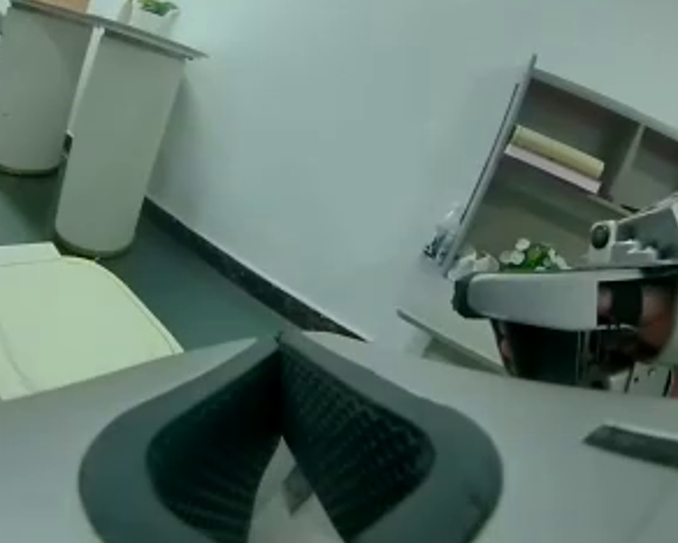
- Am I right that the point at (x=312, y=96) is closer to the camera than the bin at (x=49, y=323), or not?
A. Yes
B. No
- B
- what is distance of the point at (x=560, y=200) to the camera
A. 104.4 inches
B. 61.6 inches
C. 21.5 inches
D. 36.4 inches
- D
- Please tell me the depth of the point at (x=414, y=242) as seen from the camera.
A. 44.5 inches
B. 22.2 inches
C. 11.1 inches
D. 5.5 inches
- A
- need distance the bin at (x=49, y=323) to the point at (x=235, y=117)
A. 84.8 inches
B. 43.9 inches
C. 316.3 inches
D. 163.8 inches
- B
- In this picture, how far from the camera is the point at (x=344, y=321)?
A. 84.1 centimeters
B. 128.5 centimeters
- B
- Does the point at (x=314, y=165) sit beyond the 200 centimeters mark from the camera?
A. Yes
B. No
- B
